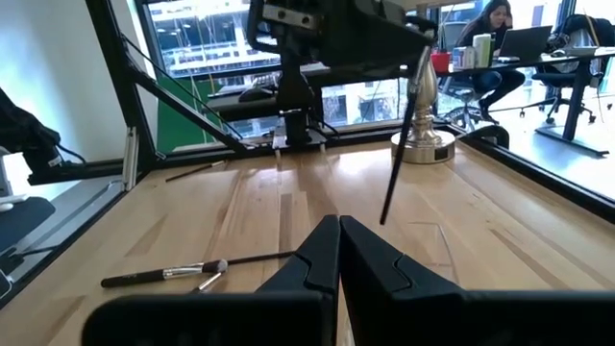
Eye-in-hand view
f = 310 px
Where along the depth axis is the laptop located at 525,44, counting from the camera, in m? It's roughly 2.54 m from the lens.
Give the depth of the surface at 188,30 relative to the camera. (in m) Estimated at 3.30 m.
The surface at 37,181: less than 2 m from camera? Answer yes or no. Yes
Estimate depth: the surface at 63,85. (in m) Roughly 2.89 m from the viewpoint.
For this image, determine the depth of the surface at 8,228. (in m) I'd estimate 1.29 m.
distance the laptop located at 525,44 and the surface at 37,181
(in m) 3.19 m
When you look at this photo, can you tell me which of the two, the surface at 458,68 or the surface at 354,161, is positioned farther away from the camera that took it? The surface at 458,68 is farther.
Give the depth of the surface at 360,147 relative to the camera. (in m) Its depth is about 0.74 m.
